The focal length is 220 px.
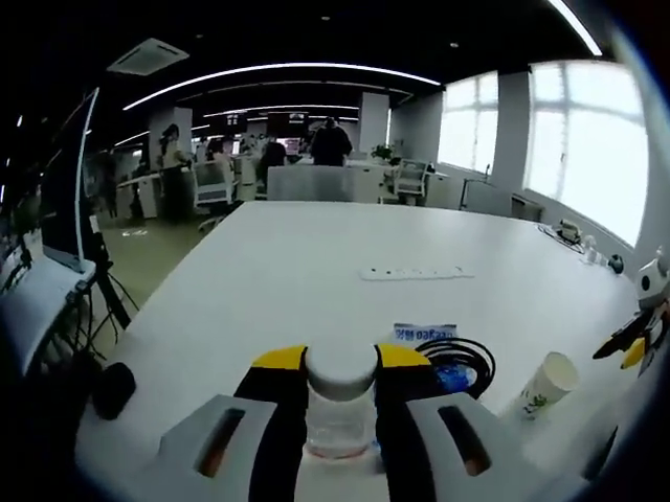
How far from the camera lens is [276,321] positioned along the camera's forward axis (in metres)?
0.327

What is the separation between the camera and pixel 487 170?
8.585 feet

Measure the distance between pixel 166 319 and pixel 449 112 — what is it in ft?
16.010

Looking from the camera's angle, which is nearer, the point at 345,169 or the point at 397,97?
the point at 345,169

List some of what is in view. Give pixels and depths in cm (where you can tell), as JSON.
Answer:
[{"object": "white cap", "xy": [341, 366], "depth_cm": 8.3}, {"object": "blue packet", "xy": [423, 334], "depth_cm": 29.3}, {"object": "coiled black cable", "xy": [463, 356]}, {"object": "white power strip", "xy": [416, 273], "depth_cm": 47.7}, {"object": "paper cup", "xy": [549, 381]}, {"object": "white table", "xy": [293, 261], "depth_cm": 49.4}]

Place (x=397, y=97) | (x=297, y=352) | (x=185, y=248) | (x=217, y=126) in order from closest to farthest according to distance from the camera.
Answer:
(x=297, y=352), (x=185, y=248), (x=217, y=126), (x=397, y=97)

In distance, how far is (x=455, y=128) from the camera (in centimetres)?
330.9

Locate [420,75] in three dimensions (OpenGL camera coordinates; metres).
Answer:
(1.544, 3.389, -3.139)

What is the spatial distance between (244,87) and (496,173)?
5621 millimetres

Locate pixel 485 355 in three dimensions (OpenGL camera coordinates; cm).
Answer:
(22.7, -16.8, -26.5)

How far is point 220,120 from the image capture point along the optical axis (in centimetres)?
271.5

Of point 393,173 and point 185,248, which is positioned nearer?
point 185,248

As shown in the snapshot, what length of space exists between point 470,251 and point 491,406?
505mm

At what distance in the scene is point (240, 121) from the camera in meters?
2.841

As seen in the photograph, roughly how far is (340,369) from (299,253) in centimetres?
46.2

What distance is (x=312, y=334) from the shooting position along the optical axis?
30.9 centimetres

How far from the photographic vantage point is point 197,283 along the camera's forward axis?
0.384 metres

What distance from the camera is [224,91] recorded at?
153.31 inches
